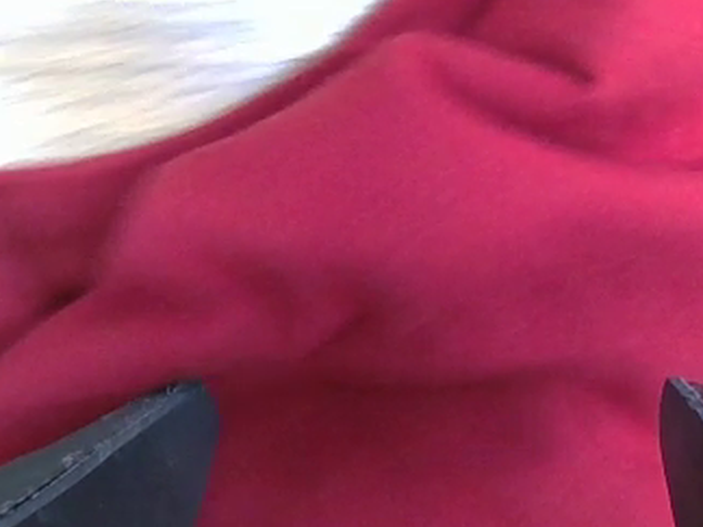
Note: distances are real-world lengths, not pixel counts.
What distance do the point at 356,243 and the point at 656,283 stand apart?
0.235 feet

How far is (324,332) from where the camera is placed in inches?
6.51

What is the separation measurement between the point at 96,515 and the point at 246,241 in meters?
0.056

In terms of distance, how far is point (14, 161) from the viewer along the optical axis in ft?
0.535

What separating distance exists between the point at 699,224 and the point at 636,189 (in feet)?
0.062

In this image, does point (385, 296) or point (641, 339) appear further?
point (641, 339)

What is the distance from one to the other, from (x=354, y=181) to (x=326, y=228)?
0.010m

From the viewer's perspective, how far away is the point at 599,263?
17.6 cm

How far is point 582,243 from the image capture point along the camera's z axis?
17.3 centimetres

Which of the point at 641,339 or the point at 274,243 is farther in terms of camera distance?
the point at 641,339

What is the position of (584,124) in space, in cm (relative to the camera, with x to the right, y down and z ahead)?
(4.9, -2.9, 17.5)

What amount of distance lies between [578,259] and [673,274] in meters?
0.026

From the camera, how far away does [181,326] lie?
15.7 centimetres

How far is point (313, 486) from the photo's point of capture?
6.86 inches

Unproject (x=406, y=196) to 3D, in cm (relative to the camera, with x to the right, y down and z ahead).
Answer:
(1.1, -1.2, 15.8)

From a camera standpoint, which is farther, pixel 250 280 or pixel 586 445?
pixel 586 445

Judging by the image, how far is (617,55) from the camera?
0.170m

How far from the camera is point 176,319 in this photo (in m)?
0.156

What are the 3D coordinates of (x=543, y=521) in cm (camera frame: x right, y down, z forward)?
(4.3, 5.8, 18.3)

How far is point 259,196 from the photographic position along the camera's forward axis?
15.2 cm

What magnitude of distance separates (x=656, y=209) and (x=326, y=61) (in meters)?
0.075
